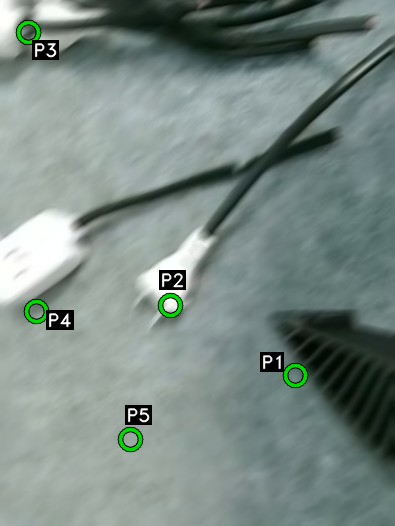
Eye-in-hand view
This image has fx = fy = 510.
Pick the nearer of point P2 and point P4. Point P2
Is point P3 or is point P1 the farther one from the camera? Point P3
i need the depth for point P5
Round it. Around 26 cm
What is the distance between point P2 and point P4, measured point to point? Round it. Around 9 cm
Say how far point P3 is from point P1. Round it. Around 21 cm
